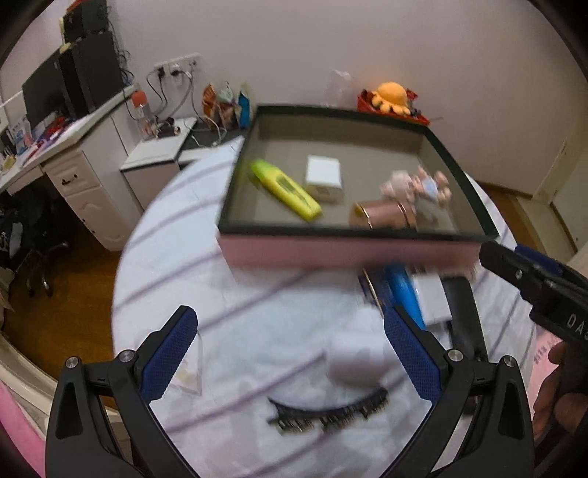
The span of the yellow highlighter from edge to edge is 1.0 inches.
From the camera's viewpoint, the closer of the striped cloth and the white block at pixel (323, 185) is the striped cloth.
The physical width of the white block at pixel (323, 185) comes out to 1.6 inches.
